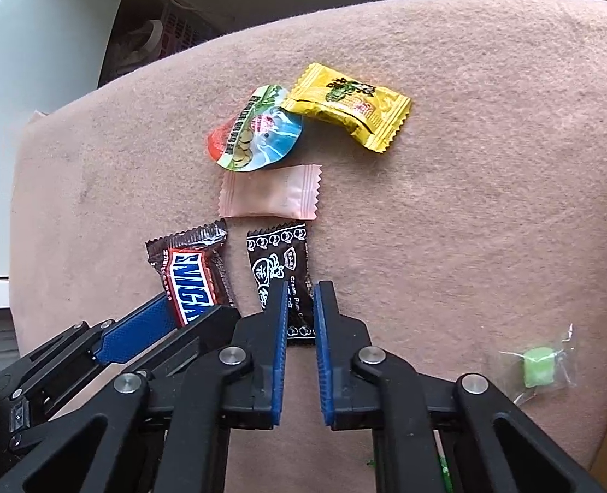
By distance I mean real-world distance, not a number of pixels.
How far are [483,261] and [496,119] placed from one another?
5.2 cm

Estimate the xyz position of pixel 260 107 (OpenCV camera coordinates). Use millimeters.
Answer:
(-17, -57, 129)

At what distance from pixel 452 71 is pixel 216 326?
0.448ft

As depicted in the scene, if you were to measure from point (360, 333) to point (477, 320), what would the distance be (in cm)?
4.9

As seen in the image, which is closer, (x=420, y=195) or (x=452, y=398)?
(x=452, y=398)

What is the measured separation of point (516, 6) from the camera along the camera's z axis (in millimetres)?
91

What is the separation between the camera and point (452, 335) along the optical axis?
114 mm

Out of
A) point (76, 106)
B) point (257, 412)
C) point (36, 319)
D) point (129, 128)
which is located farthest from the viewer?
point (36, 319)

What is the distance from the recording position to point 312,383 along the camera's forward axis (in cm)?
13.9

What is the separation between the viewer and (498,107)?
101 millimetres

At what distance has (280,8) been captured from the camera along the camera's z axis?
65.8cm

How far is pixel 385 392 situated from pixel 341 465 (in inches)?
3.75

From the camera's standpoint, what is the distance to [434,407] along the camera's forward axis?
0.070 m

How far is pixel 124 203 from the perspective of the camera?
0.632ft

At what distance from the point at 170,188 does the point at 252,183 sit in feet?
0.191

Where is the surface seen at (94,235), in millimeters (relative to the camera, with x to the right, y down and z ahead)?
(-151, -4, 211)

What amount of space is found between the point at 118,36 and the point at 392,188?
0.783 m

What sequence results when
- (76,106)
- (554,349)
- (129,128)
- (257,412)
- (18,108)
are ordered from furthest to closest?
(18,108)
(76,106)
(129,128)
(554,349)
(257,412)

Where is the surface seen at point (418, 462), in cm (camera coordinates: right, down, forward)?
(2.1, 4.1, 5.1)

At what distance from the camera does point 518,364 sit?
4.01 inches

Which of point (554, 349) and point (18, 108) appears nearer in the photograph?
point (554, 349)

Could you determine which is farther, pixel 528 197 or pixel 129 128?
pixel 129 128

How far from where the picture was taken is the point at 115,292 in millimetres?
201
